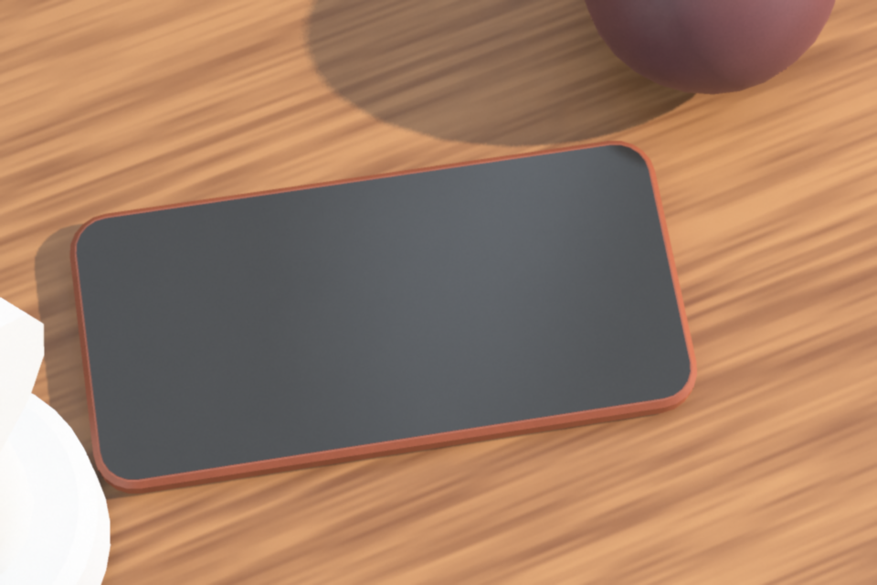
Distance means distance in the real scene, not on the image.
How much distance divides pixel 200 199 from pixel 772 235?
157mm

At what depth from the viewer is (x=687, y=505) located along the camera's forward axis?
1.908 feet

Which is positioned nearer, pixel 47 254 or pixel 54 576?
pixel 54 576

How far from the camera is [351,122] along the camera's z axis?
616 mm

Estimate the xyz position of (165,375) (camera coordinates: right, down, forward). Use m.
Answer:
(-0.071, 0.022, 0.581)

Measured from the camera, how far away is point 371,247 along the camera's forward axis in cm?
59.5

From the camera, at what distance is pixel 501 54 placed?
0.624 metres

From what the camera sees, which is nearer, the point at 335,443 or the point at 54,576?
the point at 54,576

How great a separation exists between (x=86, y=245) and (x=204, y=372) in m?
0.048

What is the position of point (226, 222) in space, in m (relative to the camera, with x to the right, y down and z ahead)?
(-0.057, -0.019, 0.596)

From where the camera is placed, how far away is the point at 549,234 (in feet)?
1.960

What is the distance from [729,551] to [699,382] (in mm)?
46

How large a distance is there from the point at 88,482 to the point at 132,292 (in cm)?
6.3

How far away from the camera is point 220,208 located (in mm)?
598

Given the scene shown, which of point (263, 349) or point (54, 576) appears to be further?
point (263, 349)

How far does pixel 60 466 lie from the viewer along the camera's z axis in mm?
545

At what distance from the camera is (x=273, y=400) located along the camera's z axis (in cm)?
58.0
